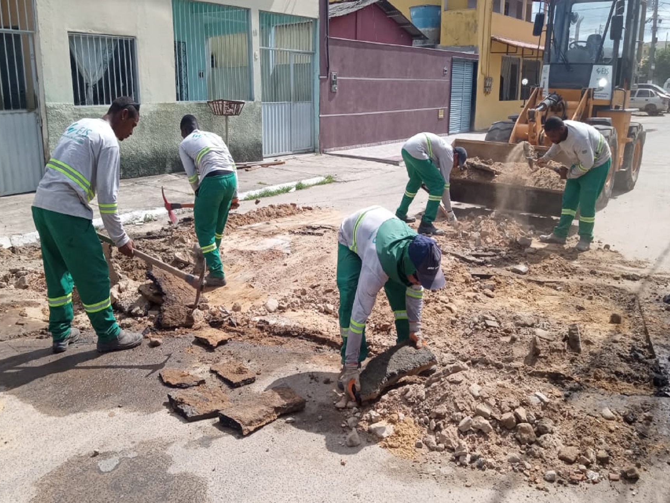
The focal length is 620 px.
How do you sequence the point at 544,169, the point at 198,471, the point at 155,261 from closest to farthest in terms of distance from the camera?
the point at 198,471 < the point at 155,261 < the point at 544,169

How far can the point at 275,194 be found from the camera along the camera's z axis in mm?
11141

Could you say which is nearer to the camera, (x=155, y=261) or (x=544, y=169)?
(x=155, y=261)

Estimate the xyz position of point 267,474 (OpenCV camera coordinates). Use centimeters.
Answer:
(-36, 118, 328)

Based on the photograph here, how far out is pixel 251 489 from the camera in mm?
3160

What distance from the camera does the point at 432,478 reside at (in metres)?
3.27

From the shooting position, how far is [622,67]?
10483mm

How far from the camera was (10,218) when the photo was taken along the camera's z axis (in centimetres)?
852

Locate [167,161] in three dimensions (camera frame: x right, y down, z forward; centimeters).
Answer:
(-332, -179, 1226)

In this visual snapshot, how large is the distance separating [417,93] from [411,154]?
40.8ft

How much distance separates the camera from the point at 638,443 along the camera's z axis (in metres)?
3.55

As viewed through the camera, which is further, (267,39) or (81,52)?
(267,39)

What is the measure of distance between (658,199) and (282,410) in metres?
9.17

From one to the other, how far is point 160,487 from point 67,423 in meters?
0.95

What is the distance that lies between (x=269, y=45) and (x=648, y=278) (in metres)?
10.7

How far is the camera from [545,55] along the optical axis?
10782 mm

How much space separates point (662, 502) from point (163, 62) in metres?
11.1

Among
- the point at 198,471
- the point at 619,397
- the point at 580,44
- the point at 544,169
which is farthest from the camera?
the point at 580,44

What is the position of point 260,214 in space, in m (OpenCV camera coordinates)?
(-1.08, -0.54, 8.98)

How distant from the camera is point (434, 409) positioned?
12.1ft

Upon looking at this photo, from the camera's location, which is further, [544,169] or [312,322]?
[544,169]

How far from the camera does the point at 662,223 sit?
8916 mm

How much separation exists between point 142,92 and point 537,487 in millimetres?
10475
